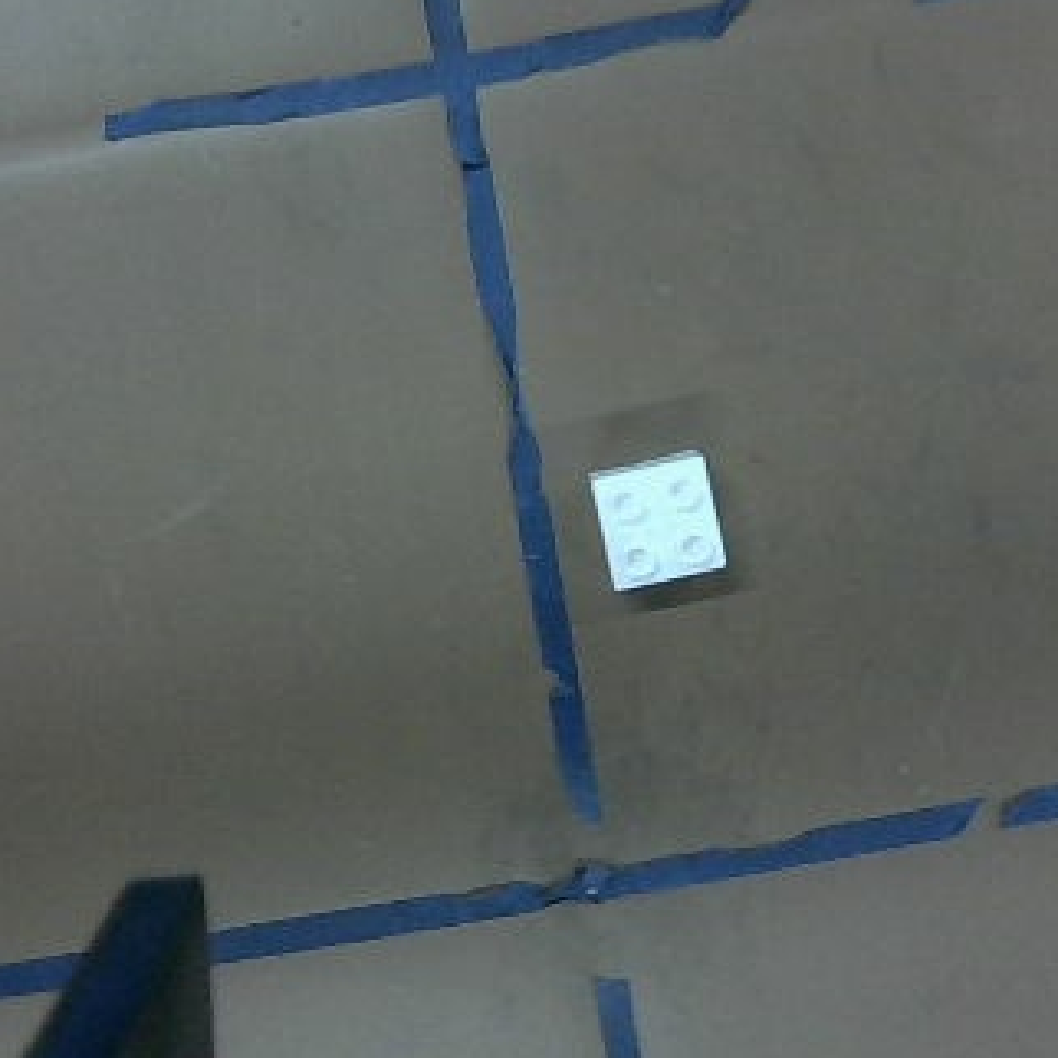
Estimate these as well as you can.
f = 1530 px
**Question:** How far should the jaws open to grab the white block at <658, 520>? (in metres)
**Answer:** 0.031 metres

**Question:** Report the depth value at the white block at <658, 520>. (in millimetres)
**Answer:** Somewhere near 418 millimetres.

